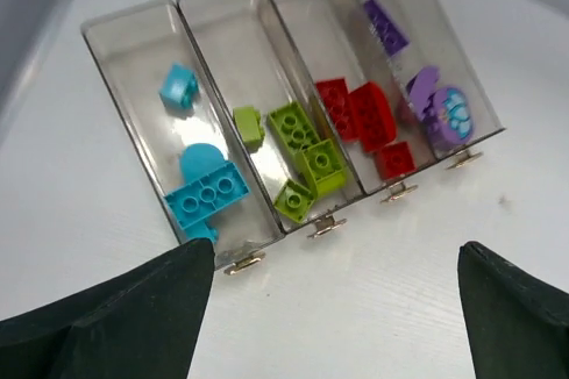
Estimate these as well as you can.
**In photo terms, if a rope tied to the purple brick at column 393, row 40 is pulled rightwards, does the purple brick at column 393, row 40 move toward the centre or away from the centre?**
Away from the centre.

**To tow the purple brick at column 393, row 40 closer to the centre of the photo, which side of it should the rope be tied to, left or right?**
Left.

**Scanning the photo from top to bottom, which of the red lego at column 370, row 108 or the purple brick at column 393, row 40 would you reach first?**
The purple brick.

